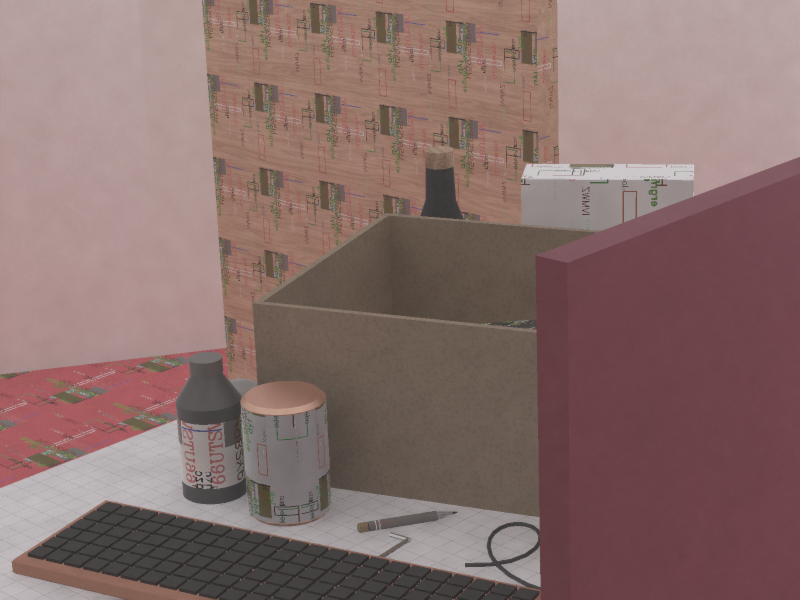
[INFO] camera-nearest of the keyboard at (230, 564) and the surface at (268, 67): the keyboard at (230, 564)
[INFO] the surface at (56, 453) vs the can at (286, 453) nearer: the can at (286, 453)
[INFO] estimated 3D distance, the hex key at (398, 545) to the keyboard at (230, 564): 15 cm
[INFO] the hex key at (398, 545) observed depth: 158 cm
[INFO] the surface at (311, 117) z distance from camera: 362 cm
[INFO] the surface at (378, 293) distance from lens: 193 cm
[INFO] Euclidean the surface at (378, 293)–the can at (286, 453): 36 cm
[INFO] the surface at (204, 142) z distance from camera: 423 cm
